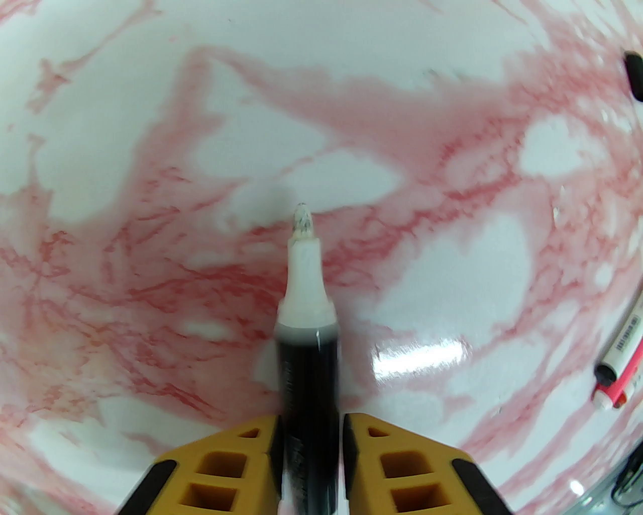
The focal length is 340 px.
Pixel (94, 355) lies at roughly 8.2 centimetres from the camera.
The vector from pixel (542, 323) to the black pen seen at (308, 361) has a length of 9.4 centimetres.
Along the camera's viewing axis, pixel (294, 220) is 8.4 centimetres out.
Seen from the camera, pixel (542, 323) lies further off than the black pen seen at (308, 361) by about 3.2 centimetres.
The additional distance from the camera to pixel (484, 31), beyond pixel (161, 485), is 3.1 centimetres.
In the real scene, pixel (379, 300) and pixel (294, 220) are separated by 3.2 centimetres, point to point.
From the viewpoint of this photo, pixel (379, 300) is 9.2 centimetres away.
